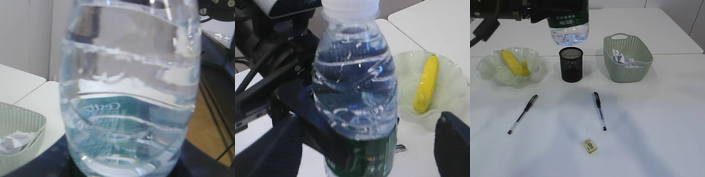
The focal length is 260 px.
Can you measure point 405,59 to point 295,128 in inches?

24.8 inches

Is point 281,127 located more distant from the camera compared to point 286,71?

Nope

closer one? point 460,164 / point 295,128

Point 460,164

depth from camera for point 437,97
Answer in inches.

25.9 inches

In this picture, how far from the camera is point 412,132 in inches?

23.7 inches

